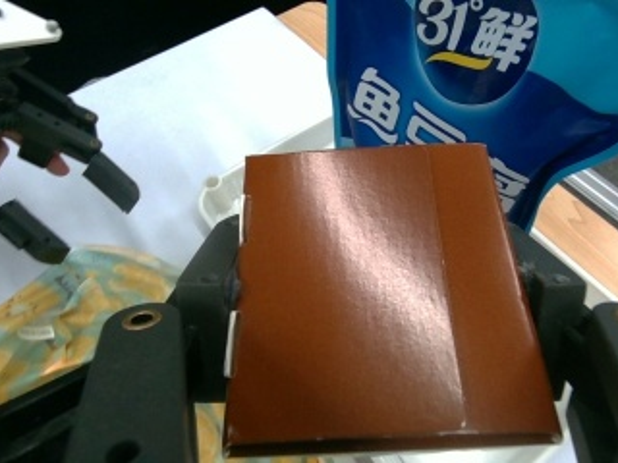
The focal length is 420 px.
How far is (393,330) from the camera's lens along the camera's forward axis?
0.07 meters

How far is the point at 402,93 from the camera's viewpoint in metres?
0.24

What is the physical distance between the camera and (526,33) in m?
0.17

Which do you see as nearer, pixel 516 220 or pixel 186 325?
pixel 186 325

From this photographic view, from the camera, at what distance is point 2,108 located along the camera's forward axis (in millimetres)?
267

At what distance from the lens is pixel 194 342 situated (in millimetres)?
73

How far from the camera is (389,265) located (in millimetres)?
79

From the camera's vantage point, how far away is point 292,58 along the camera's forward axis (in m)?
0.51

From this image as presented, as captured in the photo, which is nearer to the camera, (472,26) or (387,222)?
(387,222)

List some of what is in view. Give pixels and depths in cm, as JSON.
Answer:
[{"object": "carton", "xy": [371, 348], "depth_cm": 7.2}]

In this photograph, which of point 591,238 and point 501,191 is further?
point 591,238

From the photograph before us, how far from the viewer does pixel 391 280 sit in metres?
0.08

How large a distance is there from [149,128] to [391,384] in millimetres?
460

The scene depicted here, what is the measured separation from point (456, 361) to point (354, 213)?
0.03 metres

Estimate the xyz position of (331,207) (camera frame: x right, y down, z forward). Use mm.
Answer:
(5, -5, 87)

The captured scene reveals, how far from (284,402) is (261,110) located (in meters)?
0.43

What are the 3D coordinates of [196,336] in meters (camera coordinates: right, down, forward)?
(-0.019, 0.018, 0.074)

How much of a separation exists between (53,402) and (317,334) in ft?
0.14
